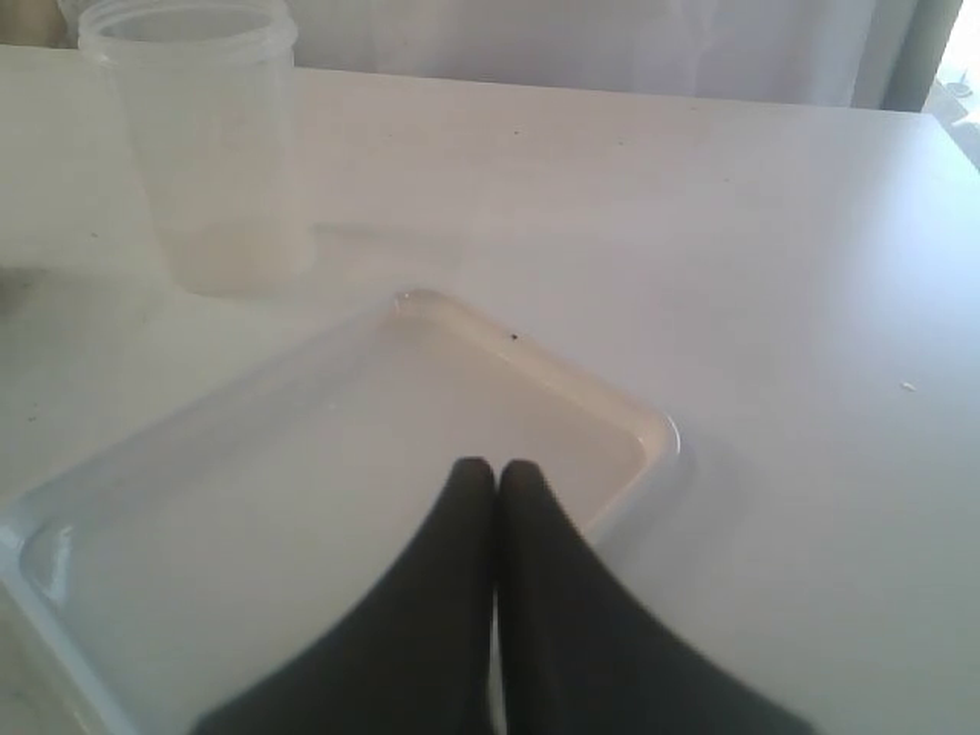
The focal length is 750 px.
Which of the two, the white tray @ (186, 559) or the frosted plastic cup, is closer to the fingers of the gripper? It's the white tray.
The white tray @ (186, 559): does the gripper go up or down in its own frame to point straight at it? Go down.
